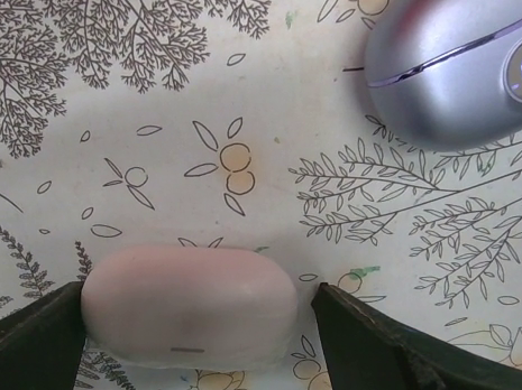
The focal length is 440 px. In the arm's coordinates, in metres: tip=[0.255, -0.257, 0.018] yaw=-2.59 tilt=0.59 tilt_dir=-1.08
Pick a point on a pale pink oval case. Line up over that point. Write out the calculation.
Pale pink oval case: at (188, 305)
Where the gripper would land: (202, 294)
Error right in the picture ≈ -0.005 m
Error up in the picture ≈ 0.005 m, after correcting for the viewing angle (in raw pixels, the point is below the landing spot)
Picture right, in the arm's axes = (cos(yaw), sin(yaw)) = (cos(-2.59), sin(-2.59)) = (-0.852, -0.524)
Picture up, in the arm's axes = (-sin(yaw), cos(yaw)) = (0.524, -0.852)
Move = error right * picture right + error up * picture up = -0.005 * (-0.852, -0.524) + 0.005 * (0.524, -0.852) = (0.007, -0.002) m
New position = tip + move = (0.255, -0.257) + (0.007, -0.002) = (0.262, -0.259) m
Distance to move = sqrt(0.007^2 + (-0.002)^2) = 0.007 m
Lined up to begin with (within 0.02 m)? 0.007 < 0.02, so yes
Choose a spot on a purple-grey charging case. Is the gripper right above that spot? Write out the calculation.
Purple-grey charging case: at (479, 64)
Where the gripper would land: (202, 294)
Error right in the picture ≈ 0.065 m
Error up in the picture ≈ 0.071 m
Picture right, in the arm's axes = (cos(yaw), sin(yaw)) = (cos(-2.59), sin(-2.59)) = (-0.852, -0.524)
Picture up, in the arm's axes = (-sin(yaw), cos(yaw)) = (0.524, -0.852)
Move = error right * picture right + error up * picture up = 0.065 * (-0.852, -0.524) + 0.071 * (0.524, -0.852) = (-0.018, -0.095) m
New position = tip + move = (0.255, -0.257) + (-0.018, -0.095) = (0.237, -0.352) m
Distance to move = sqrt((-0.018)^2 + (-0.095)^2) = 0.097 m
Lined up (within 0.02 m)? 0.097 >= 0.02, so no
